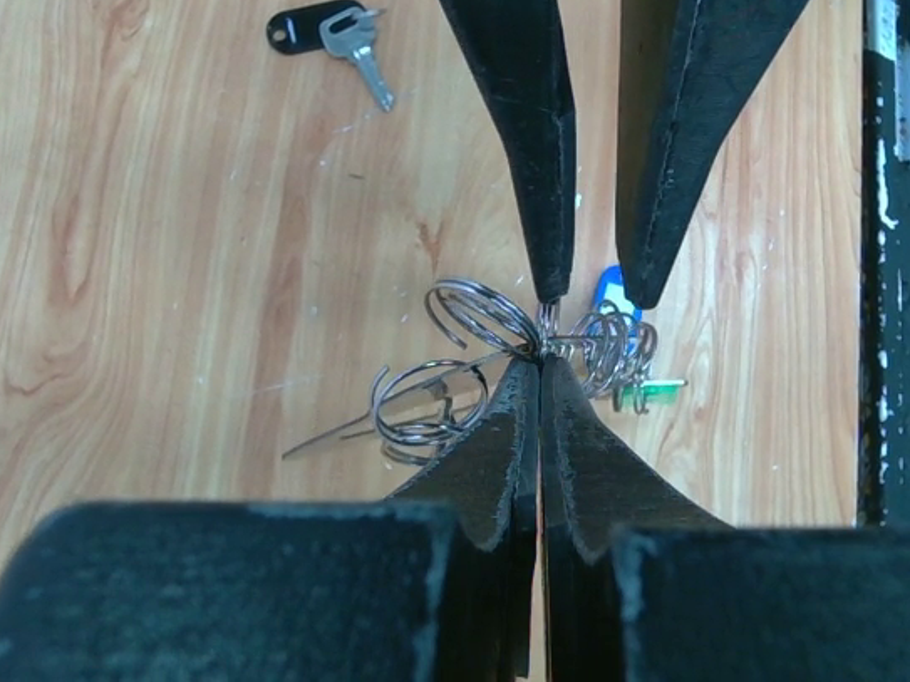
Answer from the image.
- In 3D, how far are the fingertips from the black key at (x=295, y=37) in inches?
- 10.5 inches
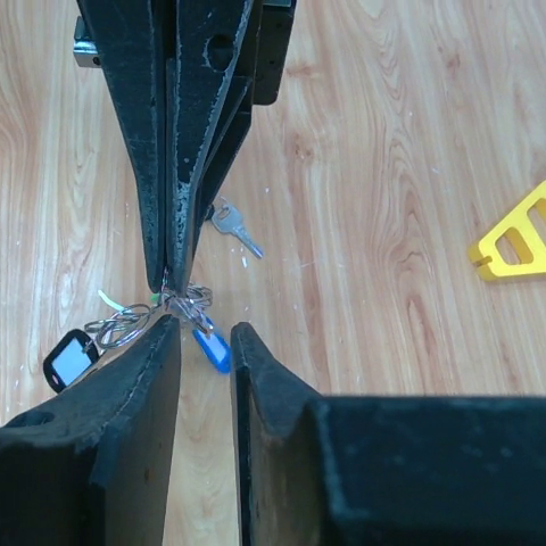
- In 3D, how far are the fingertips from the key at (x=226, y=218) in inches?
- 10.3 inches
